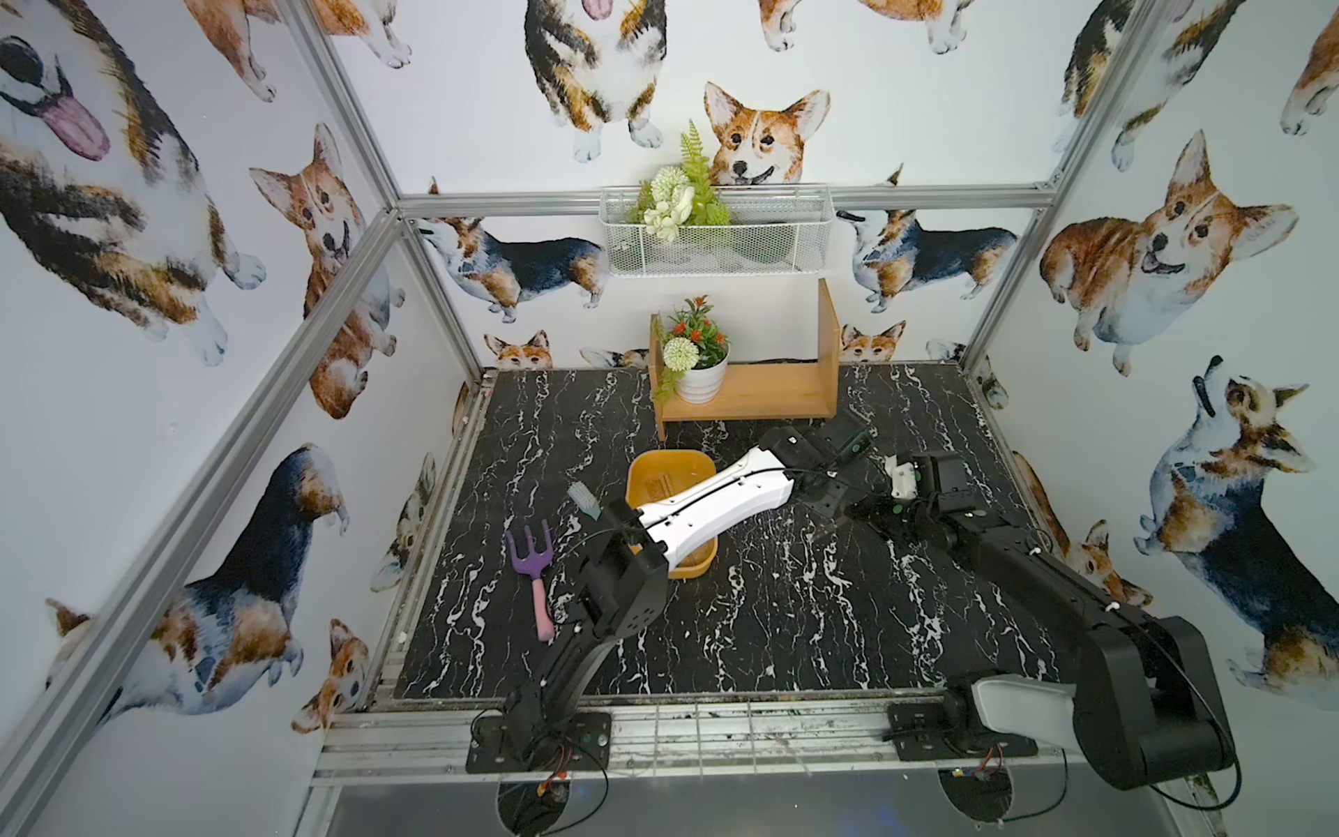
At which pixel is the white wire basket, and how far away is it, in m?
(771, 229), 0.862 m
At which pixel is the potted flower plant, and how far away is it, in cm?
(695, 348), 96.0 cm
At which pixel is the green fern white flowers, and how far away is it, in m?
(674, 197), 0.807 m
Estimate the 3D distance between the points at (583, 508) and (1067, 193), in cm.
104.9
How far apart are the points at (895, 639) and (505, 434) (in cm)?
85.6
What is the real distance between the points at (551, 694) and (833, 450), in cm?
44.7
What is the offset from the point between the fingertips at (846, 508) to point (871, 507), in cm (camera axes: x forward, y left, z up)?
-10.8, -0.7, 2.2
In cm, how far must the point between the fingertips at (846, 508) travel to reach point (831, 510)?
14.0
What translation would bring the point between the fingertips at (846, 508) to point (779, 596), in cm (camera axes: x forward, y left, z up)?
0.5, 11.5, -15.2
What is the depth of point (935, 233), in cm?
102.9
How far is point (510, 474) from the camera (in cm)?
105.8
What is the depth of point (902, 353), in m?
1.27
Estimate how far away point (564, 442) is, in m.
1.11
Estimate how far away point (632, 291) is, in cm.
111.9
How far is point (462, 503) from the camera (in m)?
1.02
